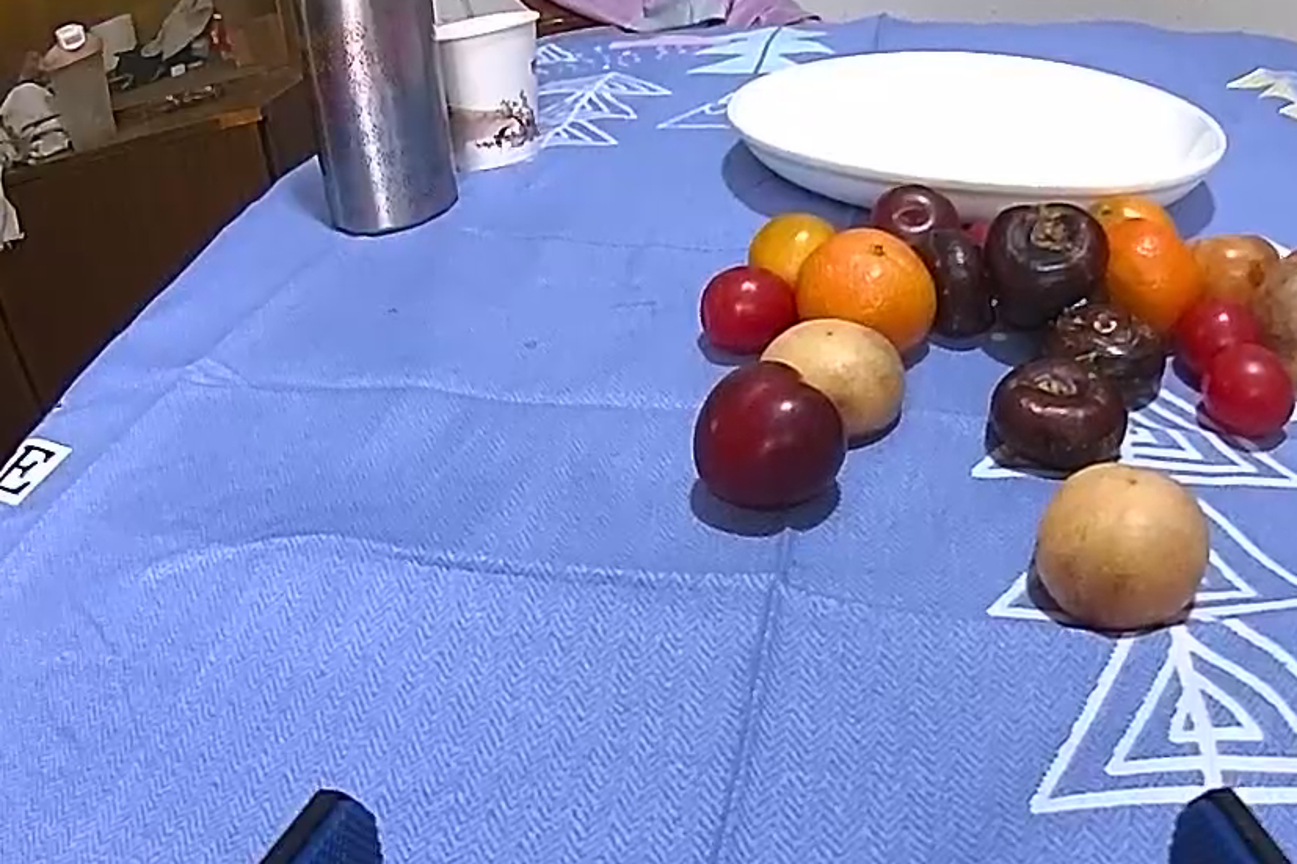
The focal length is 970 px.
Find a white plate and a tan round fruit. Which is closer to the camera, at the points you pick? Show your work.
White plate: pixel (991, 132), depth ≈ 50.0 cm
Tan round fruit: pixel (1122, 537), depth ≈ 21.5 cm
Comparison: 21.5 < 50.0
Closer to the camera: tan round fruit
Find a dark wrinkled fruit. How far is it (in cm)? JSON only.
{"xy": [1053, 416], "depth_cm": 26.9}
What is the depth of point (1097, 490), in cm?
22.3
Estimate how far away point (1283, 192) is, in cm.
46.5
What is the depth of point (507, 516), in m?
0.264
